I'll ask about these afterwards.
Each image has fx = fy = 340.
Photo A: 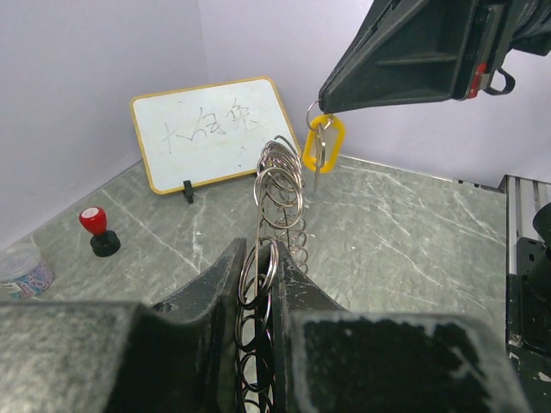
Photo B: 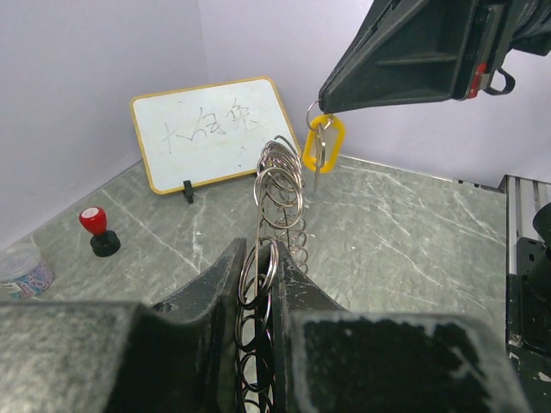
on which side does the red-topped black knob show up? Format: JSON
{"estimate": "left"}
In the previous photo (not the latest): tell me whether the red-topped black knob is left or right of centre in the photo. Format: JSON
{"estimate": "left"}
